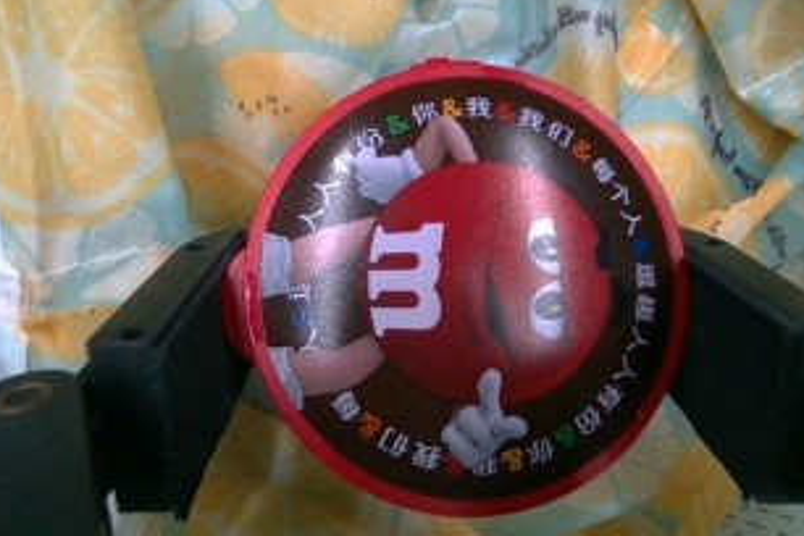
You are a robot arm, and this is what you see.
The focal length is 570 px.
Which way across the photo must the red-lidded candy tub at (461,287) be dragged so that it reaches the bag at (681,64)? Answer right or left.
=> right
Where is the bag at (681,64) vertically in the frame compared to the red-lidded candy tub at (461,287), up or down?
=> up
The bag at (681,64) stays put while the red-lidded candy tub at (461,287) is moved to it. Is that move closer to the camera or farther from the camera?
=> farther
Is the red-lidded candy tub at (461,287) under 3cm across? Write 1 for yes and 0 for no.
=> 0
